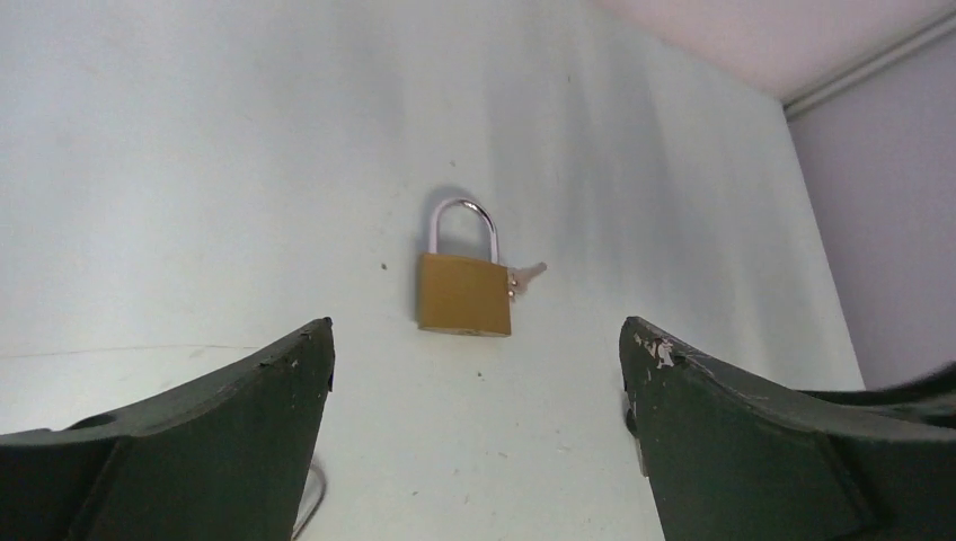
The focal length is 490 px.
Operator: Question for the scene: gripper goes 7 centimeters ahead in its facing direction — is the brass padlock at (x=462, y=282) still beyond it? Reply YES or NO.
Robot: YES
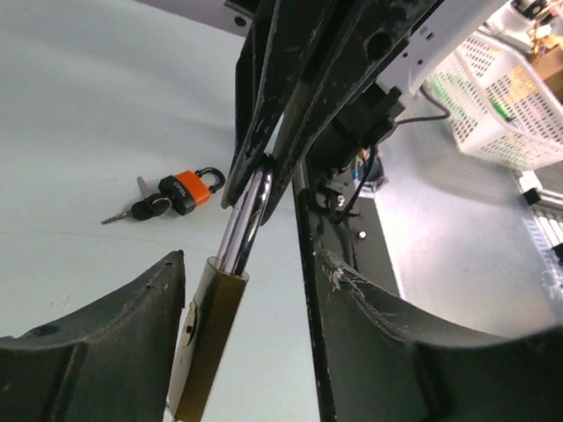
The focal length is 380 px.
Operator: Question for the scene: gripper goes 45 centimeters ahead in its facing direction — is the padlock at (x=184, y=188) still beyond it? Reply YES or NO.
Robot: NO
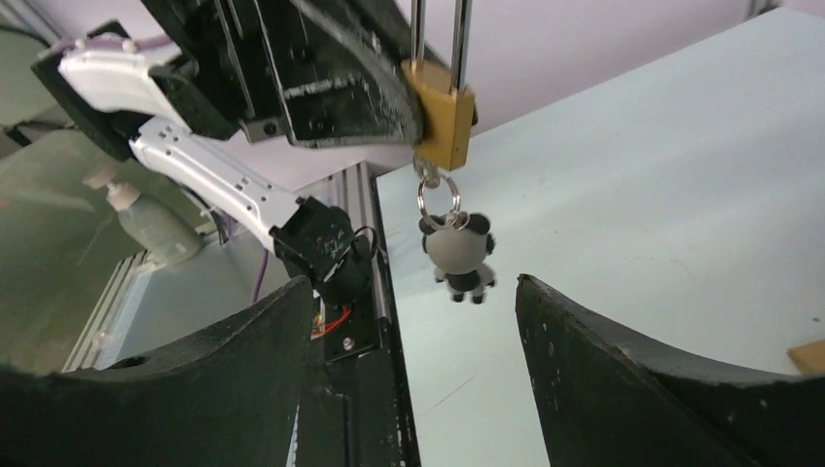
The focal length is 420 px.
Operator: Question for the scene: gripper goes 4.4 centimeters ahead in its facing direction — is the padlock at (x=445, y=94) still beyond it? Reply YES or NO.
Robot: NO
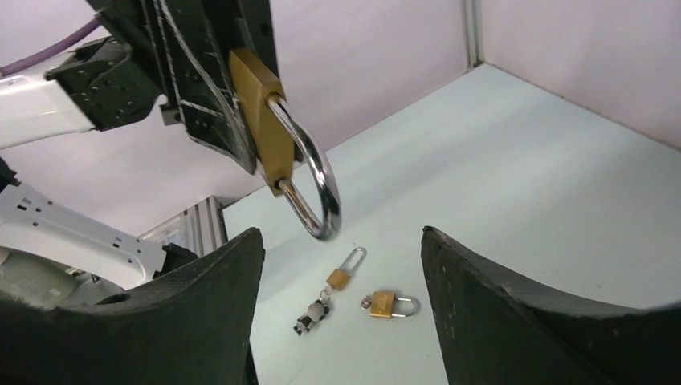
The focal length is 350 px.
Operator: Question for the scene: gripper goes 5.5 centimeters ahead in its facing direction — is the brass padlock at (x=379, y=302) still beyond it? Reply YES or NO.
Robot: YES
